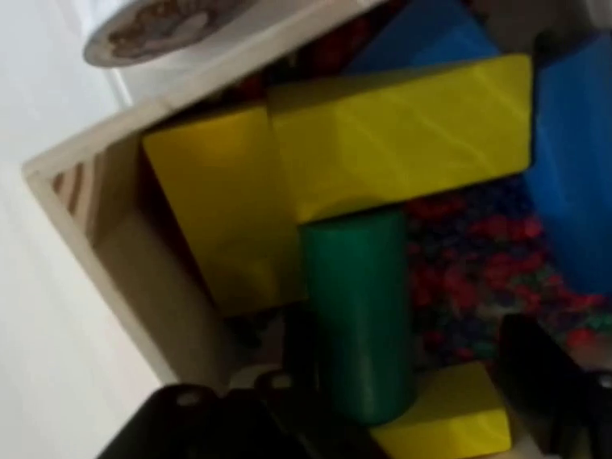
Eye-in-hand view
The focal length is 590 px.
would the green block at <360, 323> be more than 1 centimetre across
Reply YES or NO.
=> YES
